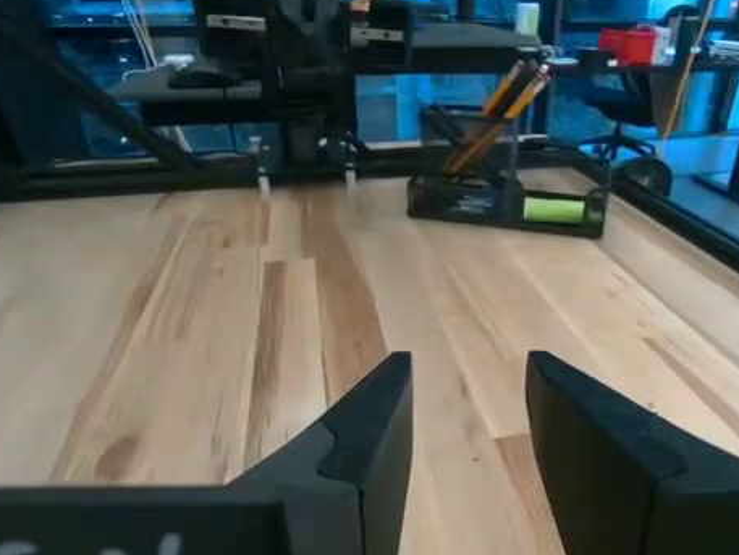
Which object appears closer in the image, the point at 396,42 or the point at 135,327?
the point at 135,327

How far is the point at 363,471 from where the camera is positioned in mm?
61

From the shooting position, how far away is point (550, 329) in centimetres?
36.2

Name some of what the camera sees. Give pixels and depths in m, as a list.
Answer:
- orange pencils (502, 94): 0.515 m

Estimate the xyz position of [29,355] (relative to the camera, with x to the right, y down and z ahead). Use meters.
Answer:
(-0.224, 0.052, 0.375)

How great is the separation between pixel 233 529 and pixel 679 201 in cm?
322.6

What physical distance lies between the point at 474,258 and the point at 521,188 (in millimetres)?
108

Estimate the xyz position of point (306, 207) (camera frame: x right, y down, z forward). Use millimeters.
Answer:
(-67, -77, 593)

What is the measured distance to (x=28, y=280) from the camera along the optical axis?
18.51 inches

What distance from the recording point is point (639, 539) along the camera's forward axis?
57 mm

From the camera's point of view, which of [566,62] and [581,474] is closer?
[581,474]

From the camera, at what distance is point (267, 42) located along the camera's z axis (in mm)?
483

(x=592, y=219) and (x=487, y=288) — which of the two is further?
(x=592, y=219)

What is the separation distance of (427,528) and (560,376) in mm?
175

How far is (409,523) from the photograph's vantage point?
0.778 ft

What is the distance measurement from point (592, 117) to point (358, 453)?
12.116 feet

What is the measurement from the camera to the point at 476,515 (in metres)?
0.24

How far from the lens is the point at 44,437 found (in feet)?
0.99
